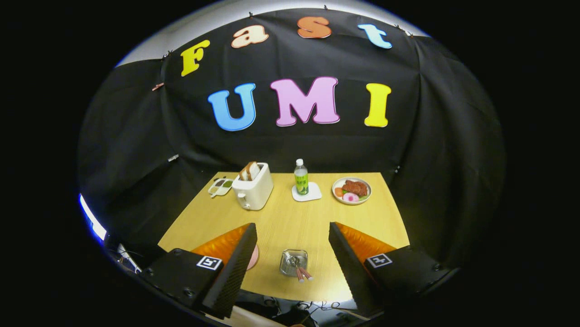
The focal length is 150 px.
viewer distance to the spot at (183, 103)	754 mm.
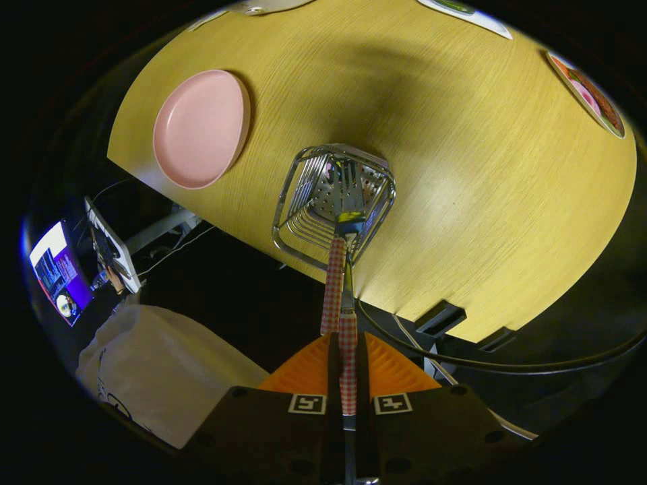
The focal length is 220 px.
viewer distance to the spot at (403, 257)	262 mm.
